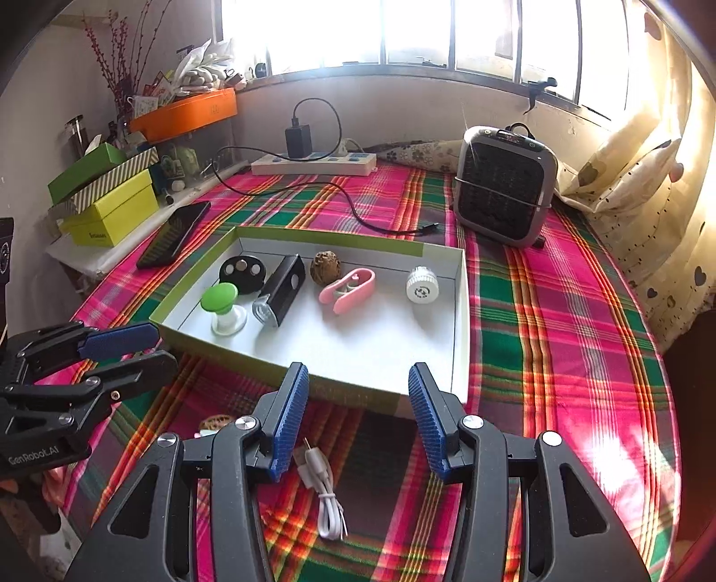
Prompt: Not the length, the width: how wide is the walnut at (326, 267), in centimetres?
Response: 2.9 centimetres

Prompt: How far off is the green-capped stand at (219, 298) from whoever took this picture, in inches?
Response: 7.9 inches

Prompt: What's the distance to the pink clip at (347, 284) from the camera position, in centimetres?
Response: 23.3 centimetres

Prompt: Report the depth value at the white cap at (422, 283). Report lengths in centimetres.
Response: 21.5 centimetres

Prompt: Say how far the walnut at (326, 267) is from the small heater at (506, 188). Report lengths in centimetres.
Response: 21.5 centimetres

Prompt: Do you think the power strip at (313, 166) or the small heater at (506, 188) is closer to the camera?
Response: The small heater

